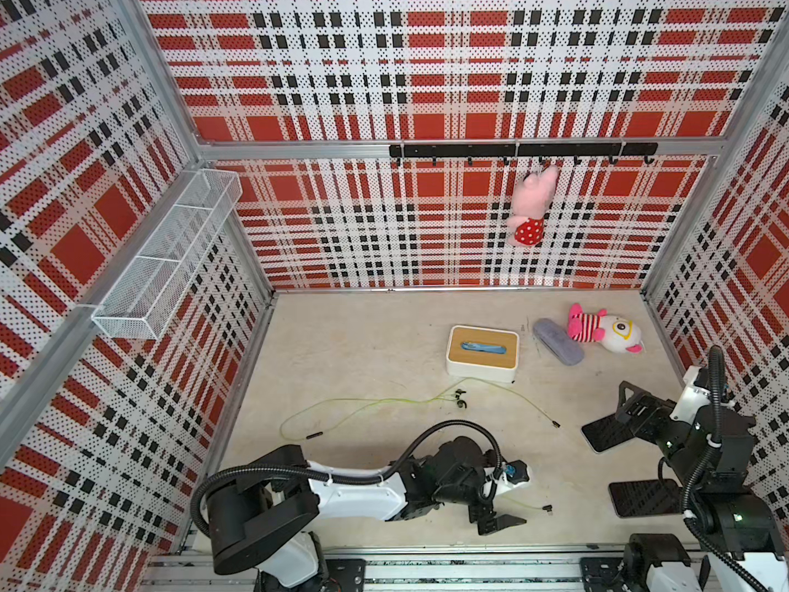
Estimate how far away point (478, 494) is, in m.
0.697
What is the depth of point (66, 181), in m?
0.614
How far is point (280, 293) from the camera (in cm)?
126.6
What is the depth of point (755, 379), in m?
0.859
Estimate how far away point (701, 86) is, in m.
0.831
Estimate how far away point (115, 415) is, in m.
0.700
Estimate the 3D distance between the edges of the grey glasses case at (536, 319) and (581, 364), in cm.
17.4
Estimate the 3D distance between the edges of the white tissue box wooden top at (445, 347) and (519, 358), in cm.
18.6
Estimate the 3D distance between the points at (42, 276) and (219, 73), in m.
0.508
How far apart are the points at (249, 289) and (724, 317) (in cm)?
125.4
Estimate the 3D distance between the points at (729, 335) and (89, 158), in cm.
130.2
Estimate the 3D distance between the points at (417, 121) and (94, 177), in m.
0.597
